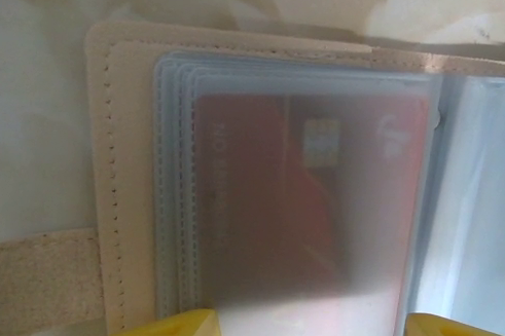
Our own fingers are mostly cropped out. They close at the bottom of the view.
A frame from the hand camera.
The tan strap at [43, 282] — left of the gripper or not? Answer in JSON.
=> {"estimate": true}
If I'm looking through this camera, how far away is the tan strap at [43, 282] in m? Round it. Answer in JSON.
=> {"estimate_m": 0.08}
